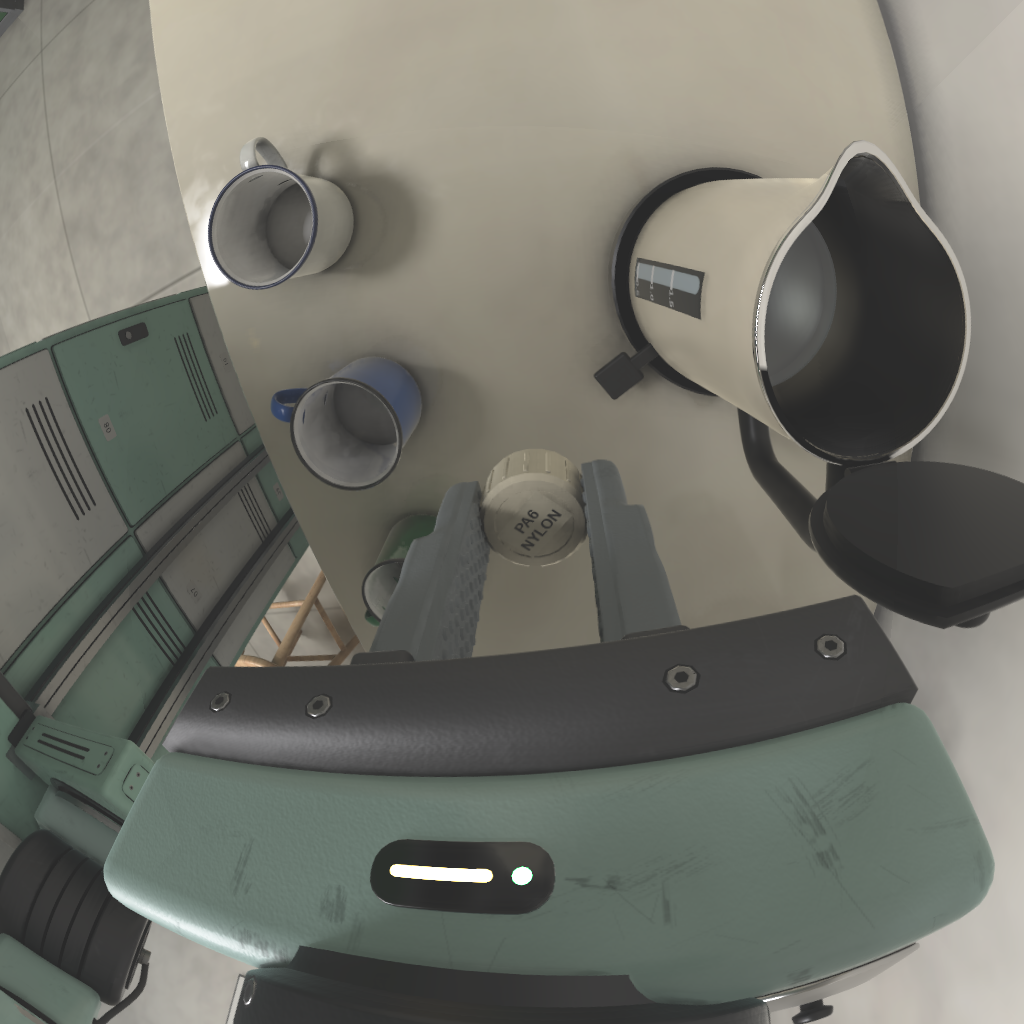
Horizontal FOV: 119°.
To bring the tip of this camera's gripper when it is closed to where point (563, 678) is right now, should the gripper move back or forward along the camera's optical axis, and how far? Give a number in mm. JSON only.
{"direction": "back", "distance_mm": 92}

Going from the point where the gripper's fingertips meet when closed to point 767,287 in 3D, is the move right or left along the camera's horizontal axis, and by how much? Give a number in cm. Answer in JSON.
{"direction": "right", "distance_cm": 8.6}

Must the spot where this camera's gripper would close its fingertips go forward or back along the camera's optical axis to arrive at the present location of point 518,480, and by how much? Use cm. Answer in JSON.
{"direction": "back", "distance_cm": 1.9}

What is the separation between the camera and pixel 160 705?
472 mm

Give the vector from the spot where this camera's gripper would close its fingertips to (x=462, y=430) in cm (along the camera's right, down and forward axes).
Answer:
(-4.9, -6.6, 26.2)

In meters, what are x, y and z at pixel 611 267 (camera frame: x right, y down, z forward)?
(0.072, -0.176, 0.319)

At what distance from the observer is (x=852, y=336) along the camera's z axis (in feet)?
0.840

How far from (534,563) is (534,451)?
0.110 feet

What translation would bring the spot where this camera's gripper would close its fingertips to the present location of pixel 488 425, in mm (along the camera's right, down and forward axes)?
(-27, -69, 259)

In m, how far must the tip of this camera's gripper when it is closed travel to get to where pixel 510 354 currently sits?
0.256

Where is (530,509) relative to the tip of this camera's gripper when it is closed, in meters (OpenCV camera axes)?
(-0.002, 0.003, -0.015)

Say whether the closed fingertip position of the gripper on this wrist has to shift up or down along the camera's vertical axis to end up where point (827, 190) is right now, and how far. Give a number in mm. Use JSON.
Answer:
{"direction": "up", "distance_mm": 114}

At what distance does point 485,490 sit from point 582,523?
30mm

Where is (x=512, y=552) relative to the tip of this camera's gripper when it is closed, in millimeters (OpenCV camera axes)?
(-7, 16, -7)

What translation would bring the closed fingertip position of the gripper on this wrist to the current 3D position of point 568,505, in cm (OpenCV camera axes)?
(0.9, 0.2, -1.6)

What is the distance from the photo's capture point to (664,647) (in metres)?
0.061

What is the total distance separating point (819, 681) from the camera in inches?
1.93

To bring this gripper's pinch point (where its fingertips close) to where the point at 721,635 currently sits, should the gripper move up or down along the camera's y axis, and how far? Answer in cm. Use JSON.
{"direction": "down", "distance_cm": 2.0}

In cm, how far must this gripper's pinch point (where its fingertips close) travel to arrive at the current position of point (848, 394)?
22.2

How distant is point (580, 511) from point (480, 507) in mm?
29
